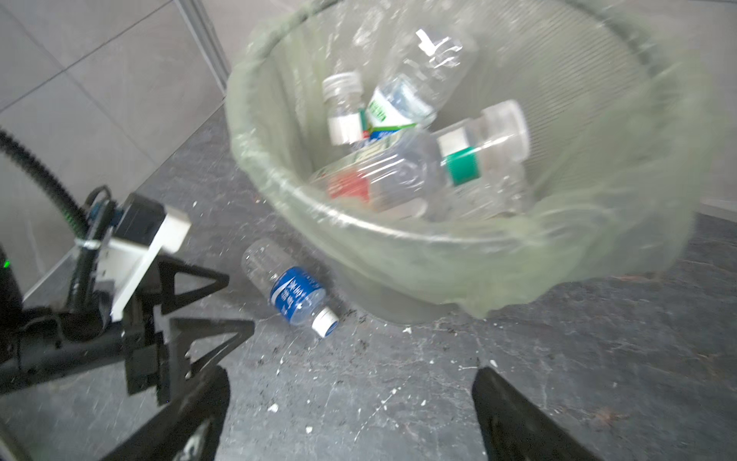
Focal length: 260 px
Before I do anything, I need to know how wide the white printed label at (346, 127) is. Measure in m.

0.036

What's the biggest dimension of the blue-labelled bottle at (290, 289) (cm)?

16.3

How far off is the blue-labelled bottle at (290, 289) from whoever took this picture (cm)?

33.5

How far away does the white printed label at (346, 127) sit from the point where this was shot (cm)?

26.8

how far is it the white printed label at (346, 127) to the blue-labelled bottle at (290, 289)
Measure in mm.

199

